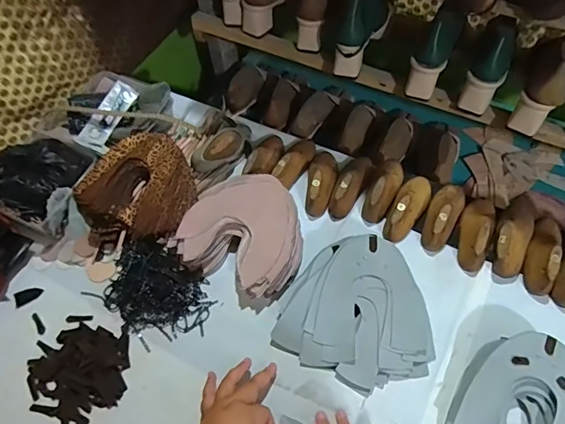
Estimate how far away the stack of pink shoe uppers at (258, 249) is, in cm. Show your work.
Opposite edges: (168, 242), (303, 243)
Actual size: about 22.1 cm
Size in pixels = sqrt((303 - 168)^2 + (243 - 242)^2) = 135 px
Focal length: about 430 px
Distance from the camera = focal length * actual size / size in pixels = 430 * 22.1 / 135 = 70.4 cm
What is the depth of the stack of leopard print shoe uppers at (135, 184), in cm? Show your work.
Opposite edges: (73, 189), (196, 189)
Actual size: about 21.0 cm
Size in pixels = 196 - 73 = 123 px
Distance from the camera = focal length * actual size / size in pixels = 430 * 21.0 / 123 = 73.4 cm
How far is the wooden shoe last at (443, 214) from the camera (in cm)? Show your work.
Opposite edges: (458, 185), (426, 250)
Actual size: about 12.0 cm
Size in pixels = sqrt((458 - 426)^2 + (250 - 185)^2) = 72 px
Distance from the camera = focal length * actual size / size in pixels = 430 * 12.0 / 72 = 71.7 cm
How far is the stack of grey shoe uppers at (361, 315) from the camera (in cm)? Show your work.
Opposite edges: (270, 335), (432, 335)
Actual size: about 23.8 cm
Size in pixels = 432 - 270 = 162 px
Distance from the camera = focal length * actual size / size in pixels = 430 * 23.8 / 162 = 63.2 cm
